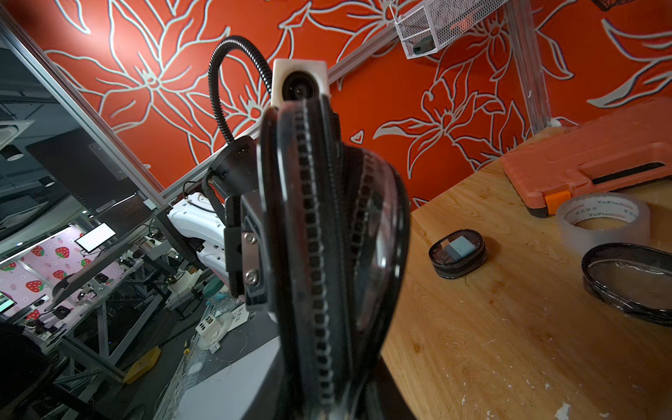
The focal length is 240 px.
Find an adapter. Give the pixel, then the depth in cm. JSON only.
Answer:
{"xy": [457, 253], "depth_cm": 45.0}

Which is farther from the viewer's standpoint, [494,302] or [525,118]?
[525,118]

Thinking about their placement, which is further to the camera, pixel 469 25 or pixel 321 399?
pixel 469 25

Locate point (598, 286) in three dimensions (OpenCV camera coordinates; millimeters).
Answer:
(349, 99, 303)

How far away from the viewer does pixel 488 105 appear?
2.264 feet

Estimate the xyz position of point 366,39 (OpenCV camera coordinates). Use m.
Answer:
(0.096, -0.389, 0.592)

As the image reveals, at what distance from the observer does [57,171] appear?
2.063ft

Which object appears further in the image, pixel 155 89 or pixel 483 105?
pixel 483 105

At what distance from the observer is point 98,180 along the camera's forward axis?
68.2 cm

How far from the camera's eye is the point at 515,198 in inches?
20.78

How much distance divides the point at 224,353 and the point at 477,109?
985 mm

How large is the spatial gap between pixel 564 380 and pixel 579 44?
65.5 cm

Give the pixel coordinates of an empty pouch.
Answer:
(628, 280)

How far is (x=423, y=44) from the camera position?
51.8 cm

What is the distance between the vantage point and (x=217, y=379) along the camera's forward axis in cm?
59.6

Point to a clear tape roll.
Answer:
(603, 221)

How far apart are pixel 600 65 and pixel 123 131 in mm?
1127

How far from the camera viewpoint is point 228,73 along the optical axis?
22.87 inches

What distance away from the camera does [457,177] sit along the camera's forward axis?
29.62 inches

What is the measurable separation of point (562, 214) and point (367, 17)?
0.56 metres
